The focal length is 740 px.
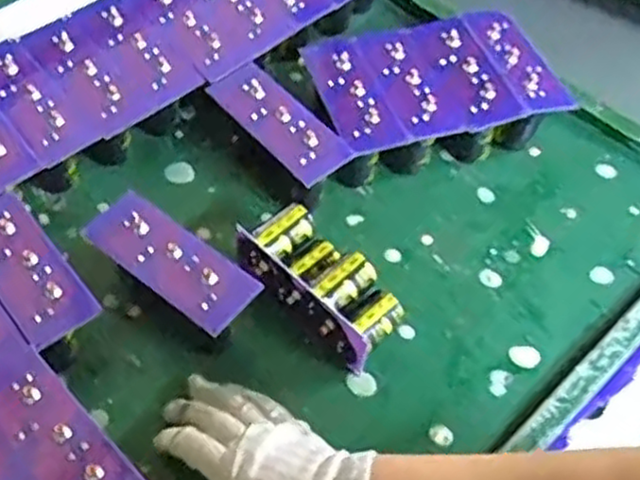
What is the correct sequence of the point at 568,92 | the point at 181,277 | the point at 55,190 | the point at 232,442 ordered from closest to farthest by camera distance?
the point at 232,442 → the point at 181,277 → the point at 55,190 → the point at 568,92

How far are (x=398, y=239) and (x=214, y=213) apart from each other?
161 mm

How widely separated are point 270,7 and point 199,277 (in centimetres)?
32.4

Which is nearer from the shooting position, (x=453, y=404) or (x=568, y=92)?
(x=453, y=404)

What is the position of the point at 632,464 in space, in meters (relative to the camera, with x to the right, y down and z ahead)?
(0.172, 0.125, 0.423)

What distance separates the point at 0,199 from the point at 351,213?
291 millimetres

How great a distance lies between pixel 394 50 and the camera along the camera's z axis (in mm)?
718

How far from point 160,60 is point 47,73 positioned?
9.9cm

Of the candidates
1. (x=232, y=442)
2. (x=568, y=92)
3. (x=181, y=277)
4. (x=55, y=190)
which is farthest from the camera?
(x=568, y=92)

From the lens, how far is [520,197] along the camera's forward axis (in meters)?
0.682

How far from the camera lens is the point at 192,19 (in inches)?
27.87

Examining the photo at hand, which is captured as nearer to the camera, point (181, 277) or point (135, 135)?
point (181, 277)

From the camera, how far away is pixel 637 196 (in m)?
0.709

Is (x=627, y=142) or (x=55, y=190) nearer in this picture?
(x=55, y=190)

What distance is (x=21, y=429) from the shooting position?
0.458 m

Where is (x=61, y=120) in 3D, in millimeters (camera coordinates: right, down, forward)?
(-219, -101, 618)

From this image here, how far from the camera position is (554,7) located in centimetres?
254.7

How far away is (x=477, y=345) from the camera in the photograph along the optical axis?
0.592 metres

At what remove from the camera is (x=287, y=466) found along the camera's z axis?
454 mm

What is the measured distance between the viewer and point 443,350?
585mm

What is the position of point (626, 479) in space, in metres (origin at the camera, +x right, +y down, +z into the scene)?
(0.168, 0.133, 0.421)

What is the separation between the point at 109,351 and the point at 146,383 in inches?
1.52

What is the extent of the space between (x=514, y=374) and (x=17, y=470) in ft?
1.199
